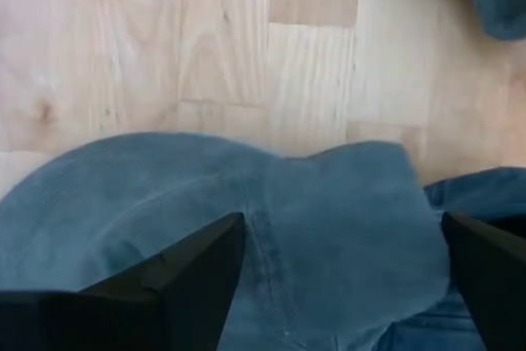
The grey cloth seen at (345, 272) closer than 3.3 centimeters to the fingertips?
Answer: yes
